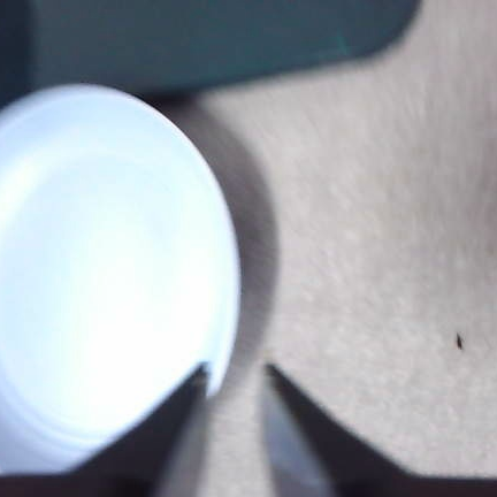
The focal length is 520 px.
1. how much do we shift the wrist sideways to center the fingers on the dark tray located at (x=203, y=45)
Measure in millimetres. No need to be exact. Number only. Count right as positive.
-16
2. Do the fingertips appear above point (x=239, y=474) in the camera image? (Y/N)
Y
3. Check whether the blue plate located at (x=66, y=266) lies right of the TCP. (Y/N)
N
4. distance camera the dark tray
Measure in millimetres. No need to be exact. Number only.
253
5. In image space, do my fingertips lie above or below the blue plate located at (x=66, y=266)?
below
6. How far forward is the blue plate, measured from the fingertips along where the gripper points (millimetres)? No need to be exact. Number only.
163
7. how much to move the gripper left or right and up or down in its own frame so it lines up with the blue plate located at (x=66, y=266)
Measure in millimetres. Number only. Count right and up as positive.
-93, -27
